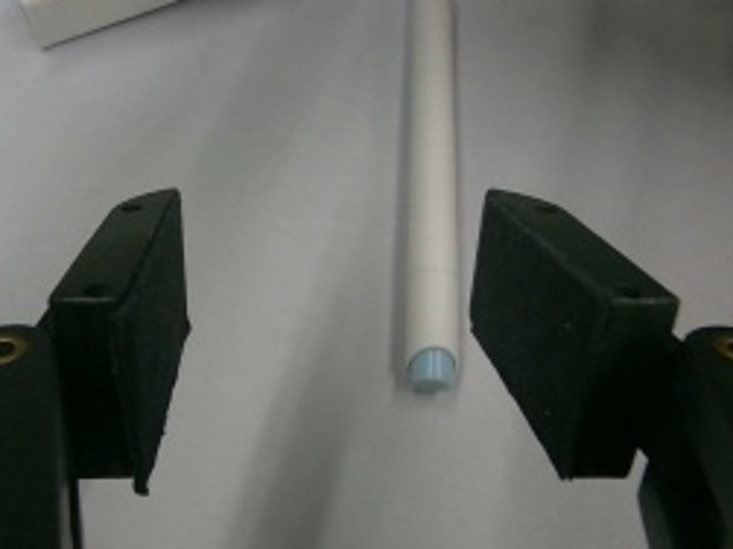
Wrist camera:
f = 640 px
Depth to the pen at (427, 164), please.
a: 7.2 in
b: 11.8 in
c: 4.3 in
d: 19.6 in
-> a: 7.2 in
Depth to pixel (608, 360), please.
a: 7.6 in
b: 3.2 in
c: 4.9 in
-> b: 3.2 in
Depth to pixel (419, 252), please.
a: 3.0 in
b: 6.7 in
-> b: 6.7 in
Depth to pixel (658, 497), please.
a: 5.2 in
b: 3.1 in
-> b: 3.1 in
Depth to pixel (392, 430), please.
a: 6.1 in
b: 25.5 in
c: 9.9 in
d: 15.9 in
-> a: 6.1 in
